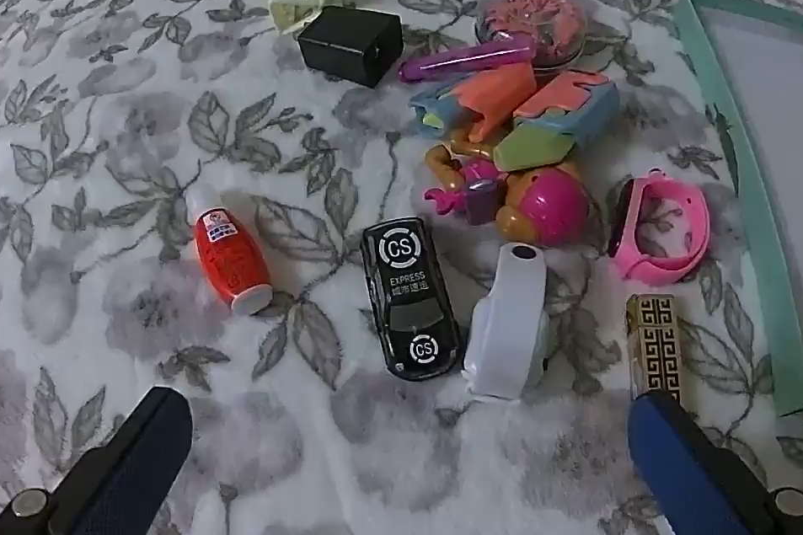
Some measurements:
the red glue bottle camera depth: 22.9 centimetres
the black toy car camera distance: 20.8 centimetres
the black toy car aperture needed: 3.1 centimetres
measured depth of the black cube: 27.9 centimetres
the black toy car length estimate: 6.8 centimetres
